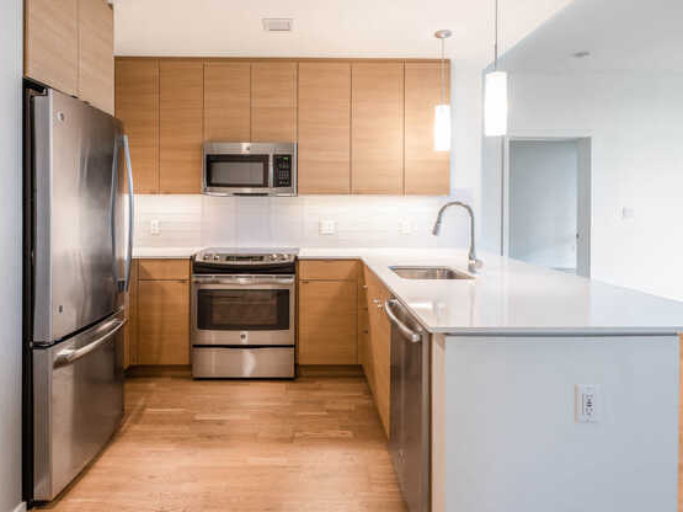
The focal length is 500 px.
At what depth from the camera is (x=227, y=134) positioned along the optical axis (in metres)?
3.90

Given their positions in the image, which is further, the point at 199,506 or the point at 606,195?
the point at 606,195

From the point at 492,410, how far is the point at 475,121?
3.20 m

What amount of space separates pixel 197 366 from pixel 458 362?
257cm

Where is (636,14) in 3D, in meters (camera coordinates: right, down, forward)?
(2.08, -1.71, 3.62)

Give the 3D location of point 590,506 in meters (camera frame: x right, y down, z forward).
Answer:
(0.72, 0.73, 1.48)

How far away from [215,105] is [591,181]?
3957 millimetres

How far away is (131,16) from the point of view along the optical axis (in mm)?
3119

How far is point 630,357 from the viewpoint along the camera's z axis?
148 cm

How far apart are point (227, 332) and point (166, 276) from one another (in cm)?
60

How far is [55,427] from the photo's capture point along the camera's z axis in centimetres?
202

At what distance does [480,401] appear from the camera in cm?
148

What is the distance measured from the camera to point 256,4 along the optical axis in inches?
117

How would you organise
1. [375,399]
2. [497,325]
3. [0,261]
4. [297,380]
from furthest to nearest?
[297,380] > [375,399] > [0,261] > [497,325]

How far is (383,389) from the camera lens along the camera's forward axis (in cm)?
260

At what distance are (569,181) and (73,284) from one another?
8.34 meters

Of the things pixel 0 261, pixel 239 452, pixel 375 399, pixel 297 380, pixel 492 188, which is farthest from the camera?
pixel 492 188

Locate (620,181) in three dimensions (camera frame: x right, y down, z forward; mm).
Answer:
(2974, -794, 5470)

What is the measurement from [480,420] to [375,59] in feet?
10.4

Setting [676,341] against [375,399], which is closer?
[676,341]

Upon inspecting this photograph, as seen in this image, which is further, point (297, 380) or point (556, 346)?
point (297, 380)

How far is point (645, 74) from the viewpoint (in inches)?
213

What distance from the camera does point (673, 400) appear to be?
1481mm
